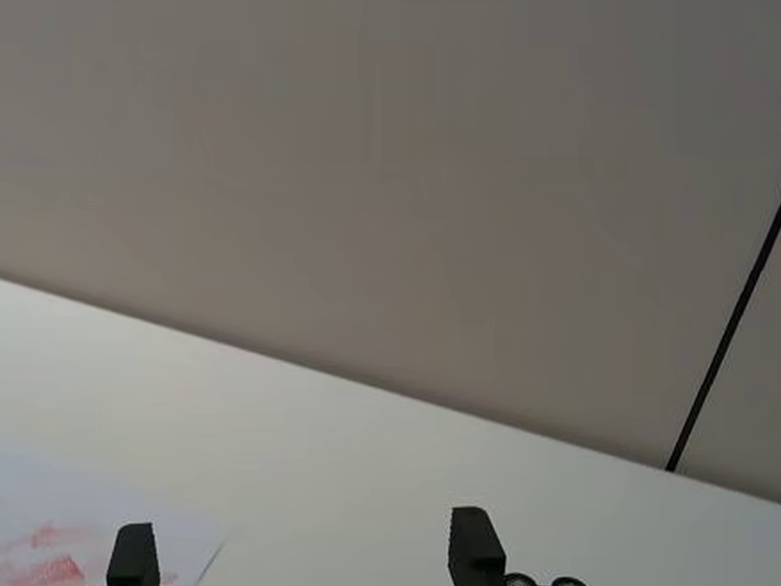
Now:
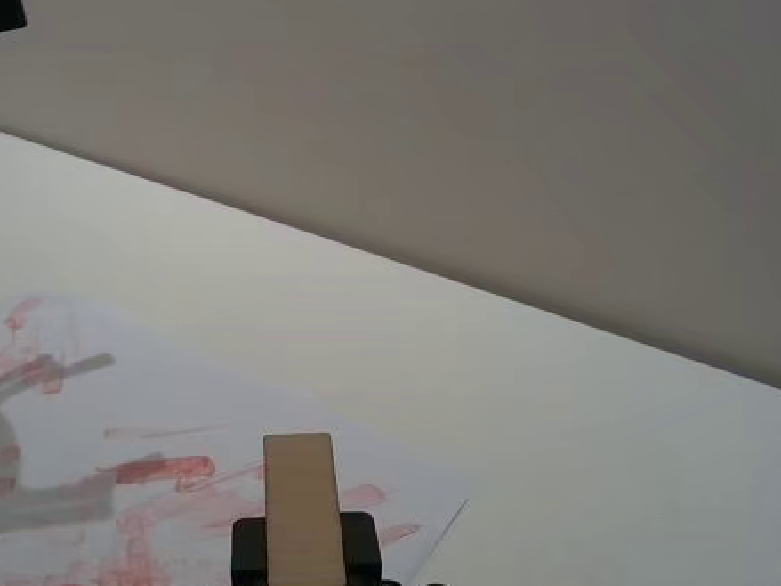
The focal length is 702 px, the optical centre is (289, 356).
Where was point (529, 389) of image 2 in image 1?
[280, 438]
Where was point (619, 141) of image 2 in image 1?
[341, 222]
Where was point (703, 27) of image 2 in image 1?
[390, 134]
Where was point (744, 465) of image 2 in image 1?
[447, 486]
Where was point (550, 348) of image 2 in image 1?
[300, 399]
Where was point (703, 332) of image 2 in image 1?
[424, 375]
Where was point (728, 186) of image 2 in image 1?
[425, 257]
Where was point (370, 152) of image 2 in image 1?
[139, 231]
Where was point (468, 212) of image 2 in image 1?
[229, 283]
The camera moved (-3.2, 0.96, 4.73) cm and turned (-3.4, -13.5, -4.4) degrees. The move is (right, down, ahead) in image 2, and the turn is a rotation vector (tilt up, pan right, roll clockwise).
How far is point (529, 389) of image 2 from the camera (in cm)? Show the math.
Match in image 1: (280, 438)
Lens distortion: small
With the camera's turn undone = (280, 438) rotated by (3.4, 13.5, 4.4) degrees = (443, 403)
Parallax in x = 443 - 529 = -86 px
Pixels from centre = 443 - 289 = 154 px
Depth = (focal length * move right - pixels from centre * move ahead) / parallax = (702 * (-3.2) - 154 * 4.73) / (-86) = (-2246.4 - 728.42) / (-86) = -2974.82 / (-86) = 34.6 cm
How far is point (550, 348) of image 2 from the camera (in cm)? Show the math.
Match in image 1: (300, 399)
Lens distortion: small
With the camera's turn undone = (300, 399) rotated by (3.4, 13.5, 4.4) degrees = (467, 365)
Parallax in x = 467 - 550 = -83 px
Pixels from centre = 467 - 289 = 178 px
Depth = (focal length * move right - pixels from centre * move ahead) / parallax = (702 * (-3.2) - 178 * 4.73) / (-83) = (-2246.4 - 841.94) / (-83) = -3088.34 / (-83) = 37.2 cm
